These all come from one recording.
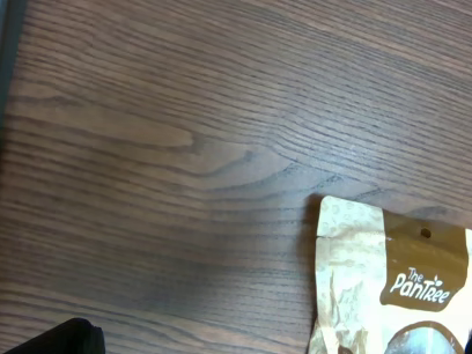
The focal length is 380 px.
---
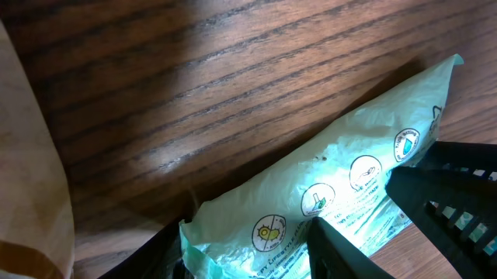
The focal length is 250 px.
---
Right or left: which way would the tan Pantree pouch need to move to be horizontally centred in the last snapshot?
Right
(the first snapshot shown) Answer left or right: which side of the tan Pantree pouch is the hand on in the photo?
Left
